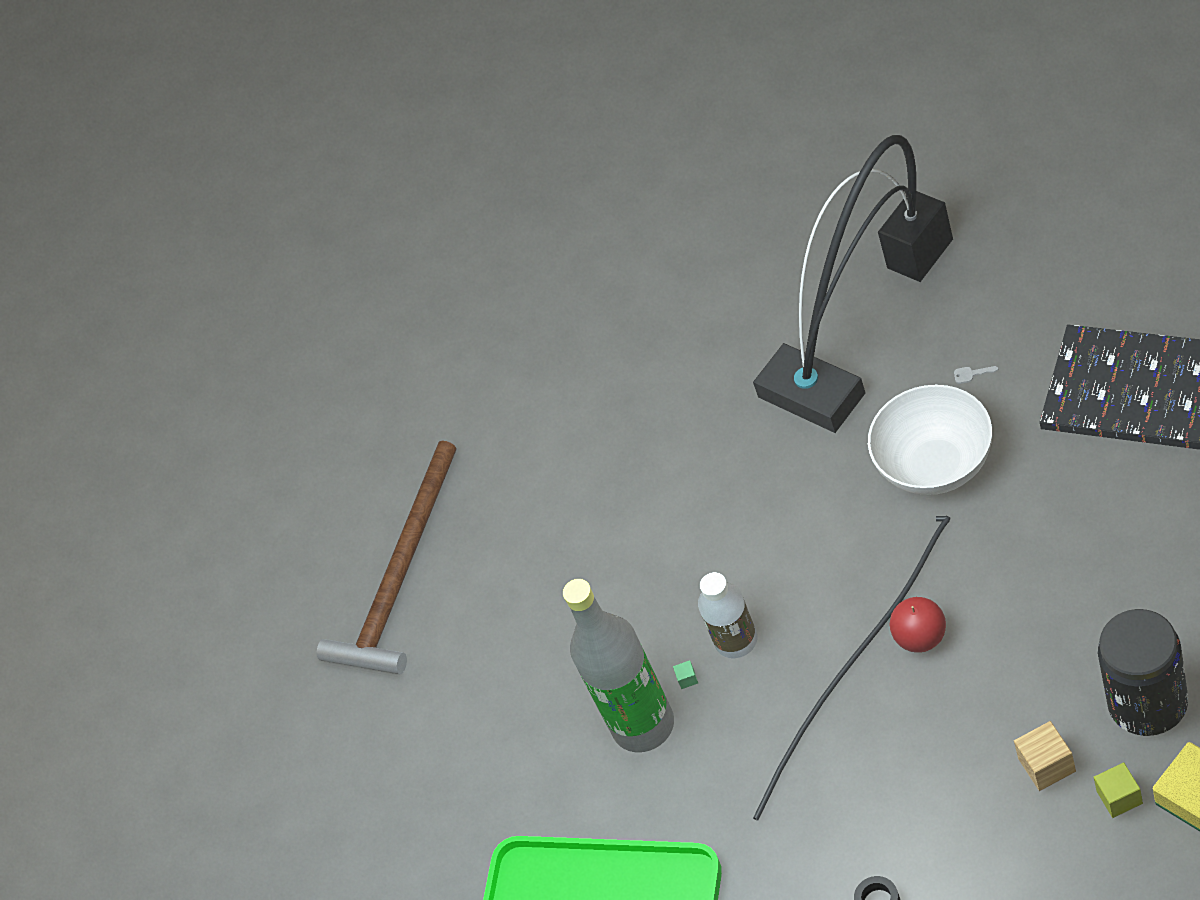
Range to the key at pixel (969, 373) (m)? Leave out the unit. Answer: 3.14
What's the straight distance from the cube at pixel (1118, 790) over to the bottle at pixel (617, 673) (m)? Leave out the unit. Answer: 0.55
Now find how far the key at pixel (969, 373) is from the spot at pixel (892, 894). (in m) Leave out the unit. Answer: 0.70
What's the camera depth reading for the cube at pixel (1118, 790) (m)? Leave out the unit. Answer: 2.74
camera to the bottle at pixel (617, 673) distance pls
(in m) Leave out the unit. Answer: 2.82
